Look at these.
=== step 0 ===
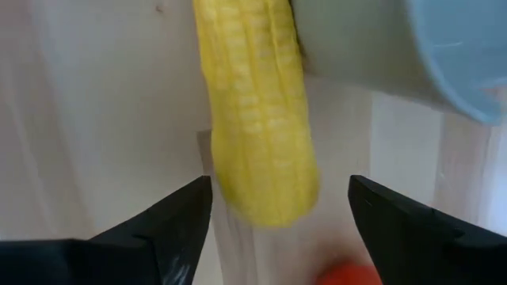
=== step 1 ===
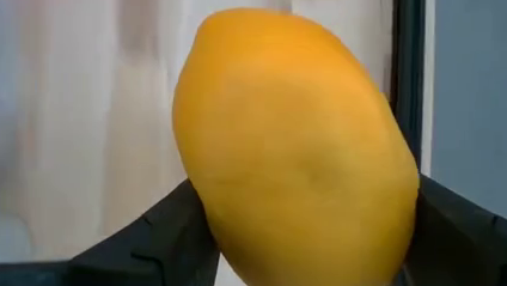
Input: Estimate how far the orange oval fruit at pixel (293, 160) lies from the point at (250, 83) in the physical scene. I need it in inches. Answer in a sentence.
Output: The actual distance between the point at (250, 83) and the orange oval fruit at pixel (293, 160) is close to 0.7 in.
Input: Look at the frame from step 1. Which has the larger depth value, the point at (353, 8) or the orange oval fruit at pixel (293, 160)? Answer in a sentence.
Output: Of the point at (353, 8) and the orange oval fruit at pixel (293, 160), the one sitting further away is the point at (353, 8).
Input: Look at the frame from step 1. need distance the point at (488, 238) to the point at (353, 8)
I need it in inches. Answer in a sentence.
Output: The estimated distance from the point at (353, 8) to the point at (488, 238) is 11.4 in.
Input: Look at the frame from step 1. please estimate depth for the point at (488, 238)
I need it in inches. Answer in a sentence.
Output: In camera coordinates, the point at (488, 238) has a depth of 2.6 in.
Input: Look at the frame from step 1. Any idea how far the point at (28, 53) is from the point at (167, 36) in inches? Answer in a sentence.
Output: The distance of the point at (28, 53) from the point at (167, 36) is about 3.6 in.
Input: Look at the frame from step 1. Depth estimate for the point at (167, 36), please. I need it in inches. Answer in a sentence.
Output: From the lens, the point at (167, 36) is about 11.0 in away.
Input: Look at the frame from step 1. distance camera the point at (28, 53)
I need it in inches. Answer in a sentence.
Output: The estimated depth of the point at (28, 53) from the camera is 10.0 in.
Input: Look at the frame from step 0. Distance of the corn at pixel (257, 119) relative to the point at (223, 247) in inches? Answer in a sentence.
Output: As the crow flies, the point at (223, 247) to the corn at pixel (257, 119) is 3.2 in.
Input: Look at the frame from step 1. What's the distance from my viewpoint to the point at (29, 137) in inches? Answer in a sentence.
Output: The photo places the point at (29, 137) at a depth of 10.1 in.
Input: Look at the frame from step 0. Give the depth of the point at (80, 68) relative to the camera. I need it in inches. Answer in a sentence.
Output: Judging by eye, the point at (80, 68) is 3.9 in from the camera.
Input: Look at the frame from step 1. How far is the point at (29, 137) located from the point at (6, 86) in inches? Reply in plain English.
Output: Straight-line distance, the point at (29, 137) to the point at (6, 86): 1.4 in.
